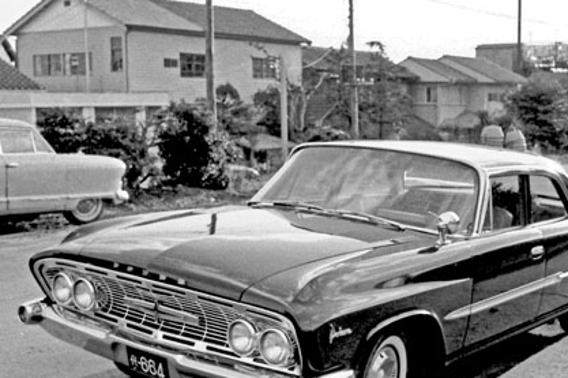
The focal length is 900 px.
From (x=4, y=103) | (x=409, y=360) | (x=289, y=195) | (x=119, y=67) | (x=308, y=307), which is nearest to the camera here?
(x=308, y=307)

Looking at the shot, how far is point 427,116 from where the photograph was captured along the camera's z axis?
195 ft

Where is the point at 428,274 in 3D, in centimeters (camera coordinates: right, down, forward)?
(72, 43, 448)

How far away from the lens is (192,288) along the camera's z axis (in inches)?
158

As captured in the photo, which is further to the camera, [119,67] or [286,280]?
[119,67]

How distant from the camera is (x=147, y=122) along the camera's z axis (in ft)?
54.4

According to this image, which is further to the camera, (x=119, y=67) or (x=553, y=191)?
(x=119, y=67)

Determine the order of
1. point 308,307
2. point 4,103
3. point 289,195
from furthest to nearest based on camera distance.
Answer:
point 4,103 > point 289,195 > point 308,307

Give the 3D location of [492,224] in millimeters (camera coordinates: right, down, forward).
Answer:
(1212, 205, 5185)

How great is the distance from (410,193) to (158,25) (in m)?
38.4

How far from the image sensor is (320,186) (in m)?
5.44

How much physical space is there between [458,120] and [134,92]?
25.5 meters

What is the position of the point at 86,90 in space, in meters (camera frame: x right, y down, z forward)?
(-9.16, -4.55, 42.65)

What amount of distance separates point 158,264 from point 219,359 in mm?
534

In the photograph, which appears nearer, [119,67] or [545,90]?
[545,90]

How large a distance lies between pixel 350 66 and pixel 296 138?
4940 millimetres

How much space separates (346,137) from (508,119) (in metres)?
9.16

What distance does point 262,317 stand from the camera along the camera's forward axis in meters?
3.88

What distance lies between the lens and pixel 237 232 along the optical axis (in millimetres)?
4667

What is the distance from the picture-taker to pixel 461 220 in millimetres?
5044

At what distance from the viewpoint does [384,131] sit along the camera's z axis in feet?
144

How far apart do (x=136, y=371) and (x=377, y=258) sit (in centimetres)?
127

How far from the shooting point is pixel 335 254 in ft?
14.1
